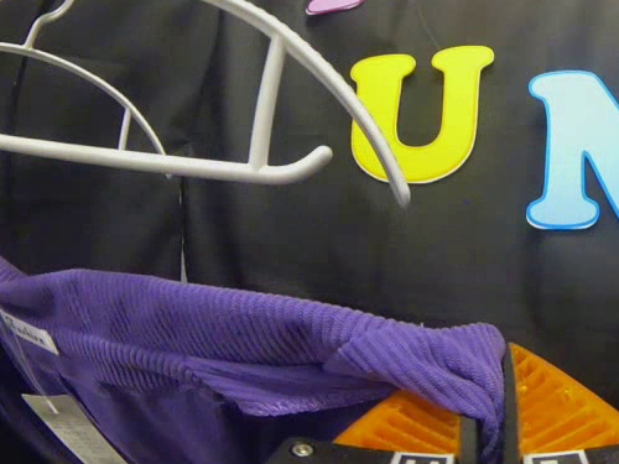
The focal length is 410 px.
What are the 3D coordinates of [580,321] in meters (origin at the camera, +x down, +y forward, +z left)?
(0.171, 0.481, -0.380)

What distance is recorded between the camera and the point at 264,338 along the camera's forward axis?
140 millimetres

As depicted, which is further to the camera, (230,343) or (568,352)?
(568,352)

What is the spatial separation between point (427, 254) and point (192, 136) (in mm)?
750

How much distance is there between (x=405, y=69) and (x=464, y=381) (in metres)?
0.741

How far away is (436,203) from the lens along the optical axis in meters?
0.644

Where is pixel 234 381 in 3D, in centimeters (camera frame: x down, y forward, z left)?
(6.8, 15.2, 3.7)

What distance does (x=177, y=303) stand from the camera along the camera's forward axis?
15.9cm

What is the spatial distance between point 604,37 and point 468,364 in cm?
70.1

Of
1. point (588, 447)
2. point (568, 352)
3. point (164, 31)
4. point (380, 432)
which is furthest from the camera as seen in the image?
point (164, 31)

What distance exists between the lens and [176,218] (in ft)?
3.396

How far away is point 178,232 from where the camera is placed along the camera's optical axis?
104.4 centimetres

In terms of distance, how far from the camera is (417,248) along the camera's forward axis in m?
0.663

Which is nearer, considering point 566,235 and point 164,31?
point 566,235

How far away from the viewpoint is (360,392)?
13.0 centimetres

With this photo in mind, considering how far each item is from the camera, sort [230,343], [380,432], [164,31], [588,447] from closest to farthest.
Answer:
[588,447] < [380,432] < [230,343] < [164,31]

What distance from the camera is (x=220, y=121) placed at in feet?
3.283

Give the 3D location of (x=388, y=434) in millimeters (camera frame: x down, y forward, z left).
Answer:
(60, 90, -13)

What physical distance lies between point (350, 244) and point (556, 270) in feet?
1.221

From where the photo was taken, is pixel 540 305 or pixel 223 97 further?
pixel 223 97

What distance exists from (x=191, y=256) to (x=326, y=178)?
1.595ft

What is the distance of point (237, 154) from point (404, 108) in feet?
1.453

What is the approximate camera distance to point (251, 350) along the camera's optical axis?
0.145 m
